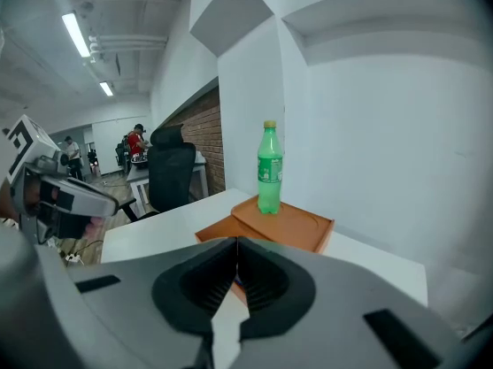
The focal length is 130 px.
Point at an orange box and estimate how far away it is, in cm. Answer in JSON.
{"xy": [296, 225], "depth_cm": 29.5}
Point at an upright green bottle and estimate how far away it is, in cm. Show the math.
Location: (270, 169)
Edge pixels: (258, 167), (281, 167)
Apparent size = 281 - 258 = 23 px
Real size ≈ 5.6 cm
Depth = focal length * real size / apparent size = 130 * 5.6 / 23 = 31.7 cm
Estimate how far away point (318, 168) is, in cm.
51.5
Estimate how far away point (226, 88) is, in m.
0.603
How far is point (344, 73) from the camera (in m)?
0.332
